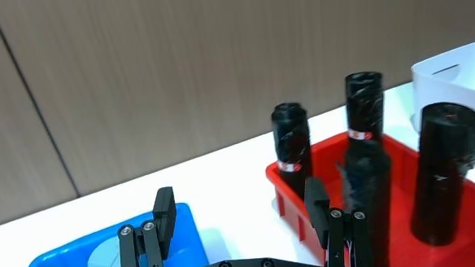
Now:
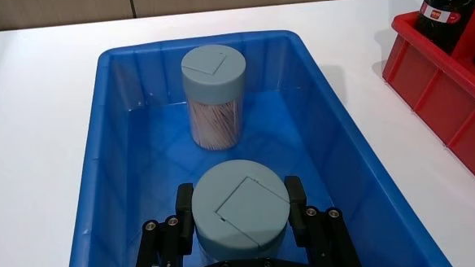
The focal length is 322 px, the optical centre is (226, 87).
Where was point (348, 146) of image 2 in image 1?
out of view
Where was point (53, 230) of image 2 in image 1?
out of view
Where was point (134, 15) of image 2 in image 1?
[78, 194]
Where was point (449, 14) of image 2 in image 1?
[293, 165]
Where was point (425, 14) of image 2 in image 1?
[279, 166]
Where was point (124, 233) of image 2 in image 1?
out of view
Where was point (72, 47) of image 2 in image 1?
[22, 242]
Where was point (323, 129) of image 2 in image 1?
out of view
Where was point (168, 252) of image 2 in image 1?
on the gripper
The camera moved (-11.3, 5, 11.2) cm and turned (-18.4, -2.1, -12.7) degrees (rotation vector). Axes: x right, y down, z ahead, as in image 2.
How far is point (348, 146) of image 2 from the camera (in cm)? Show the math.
Match in image 1: out of view, so can't triangulate
Depth ≈ 21.2 cm
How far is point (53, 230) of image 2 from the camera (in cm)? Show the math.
Match in image 1: out of view, so can't triangulate
Depth ≈ 23.1 cm
